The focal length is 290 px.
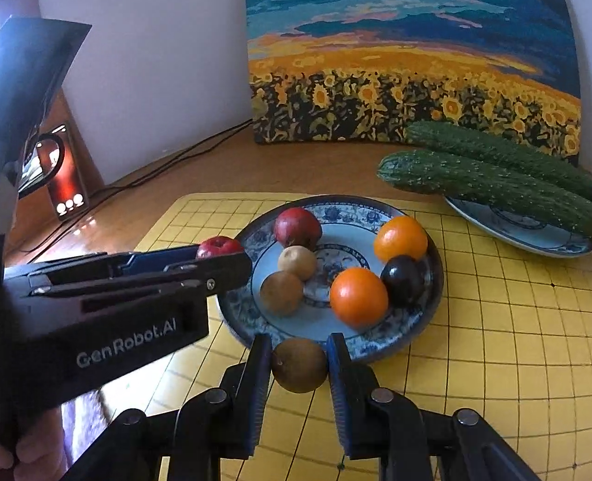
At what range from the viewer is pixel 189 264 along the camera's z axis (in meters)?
0.118

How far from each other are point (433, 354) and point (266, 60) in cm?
39.7

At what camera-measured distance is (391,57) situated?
11.58 inches

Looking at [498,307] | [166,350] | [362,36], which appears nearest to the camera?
[166,350]

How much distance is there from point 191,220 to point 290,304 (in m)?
0.164

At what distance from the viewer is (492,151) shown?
8.74 inches

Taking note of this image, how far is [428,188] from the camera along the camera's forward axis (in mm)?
195

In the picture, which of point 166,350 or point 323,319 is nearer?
point 166,350

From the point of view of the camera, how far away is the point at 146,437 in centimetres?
5.7

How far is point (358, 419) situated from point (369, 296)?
0.077 metres

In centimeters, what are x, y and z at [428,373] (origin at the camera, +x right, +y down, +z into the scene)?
(7.2, 7.0, 12.8)

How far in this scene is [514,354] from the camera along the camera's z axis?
0.397 feet

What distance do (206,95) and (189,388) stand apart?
44.6cm

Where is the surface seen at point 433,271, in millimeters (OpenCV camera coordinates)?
(85, 18, 161)

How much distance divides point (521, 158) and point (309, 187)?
0.727 feet

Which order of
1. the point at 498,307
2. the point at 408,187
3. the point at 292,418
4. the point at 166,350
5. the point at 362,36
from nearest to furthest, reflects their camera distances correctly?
the point at 166,350 < the point at 292,418 < the point at 498,307 < the point at 408,187 < the point at 362,36

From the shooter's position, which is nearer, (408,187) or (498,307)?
(498,307)

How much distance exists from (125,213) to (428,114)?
1.357 ft

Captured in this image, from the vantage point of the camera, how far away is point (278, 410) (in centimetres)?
12.8

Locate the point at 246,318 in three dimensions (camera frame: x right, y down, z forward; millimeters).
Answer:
(-30, 47, 165)

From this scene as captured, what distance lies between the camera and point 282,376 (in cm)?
10.2

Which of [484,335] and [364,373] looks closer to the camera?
[364,373]

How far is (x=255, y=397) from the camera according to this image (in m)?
0.077
